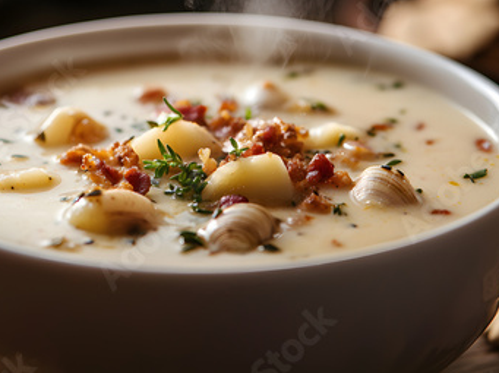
Along whichever side is longest, how long is the soup ingredient chunk seen at (113, 212)? 1.9 cm.
Give me the depth of the cracker seen at (441, 25). 47.5 cm.
How far off is the soup ingredient chunk seen at (113, 212) from whoever took this picture? 27.0 cm.
Looking at this photo, what's the depth of the green herb garnish seen at (182, 177)? 29.0 cm.
